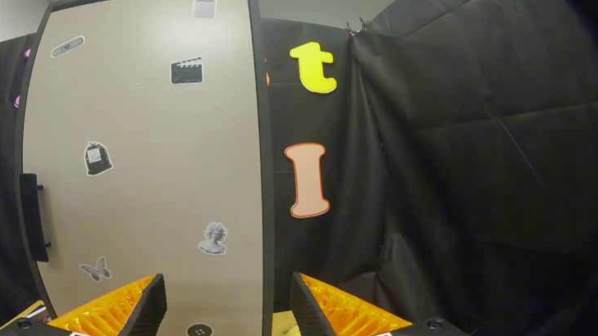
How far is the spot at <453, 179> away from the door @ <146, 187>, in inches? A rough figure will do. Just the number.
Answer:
31
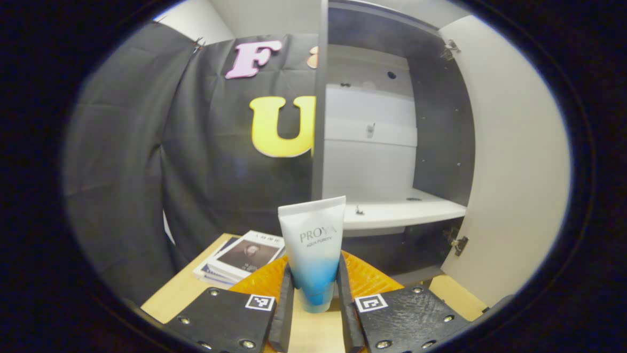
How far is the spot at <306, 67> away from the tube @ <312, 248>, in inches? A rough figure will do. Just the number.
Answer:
40
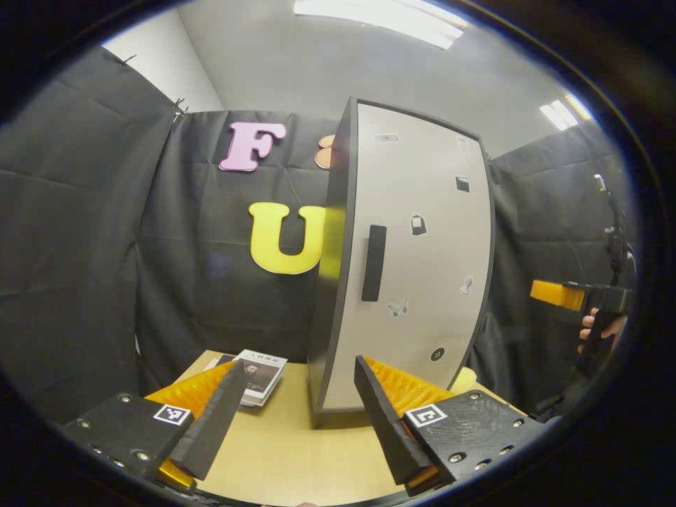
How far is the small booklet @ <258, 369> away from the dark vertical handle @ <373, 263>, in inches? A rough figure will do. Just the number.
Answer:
24
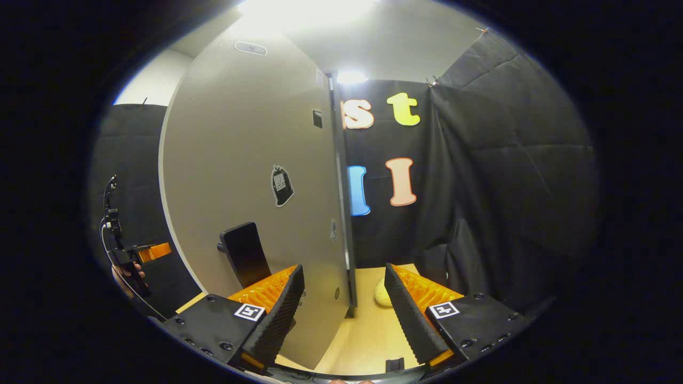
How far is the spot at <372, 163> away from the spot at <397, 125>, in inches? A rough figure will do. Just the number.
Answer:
13
